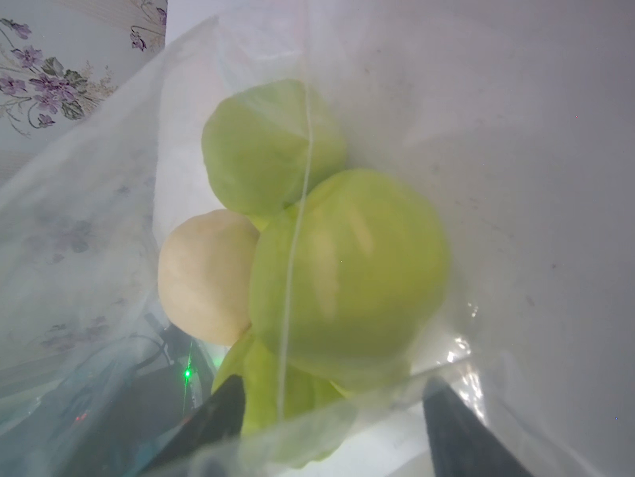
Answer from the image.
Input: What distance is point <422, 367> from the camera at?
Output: 11.8 cm
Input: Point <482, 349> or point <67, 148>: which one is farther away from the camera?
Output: point <67, 148>
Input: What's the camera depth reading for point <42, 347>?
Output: 49.2 cm
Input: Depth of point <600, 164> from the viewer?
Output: 7.3 cm
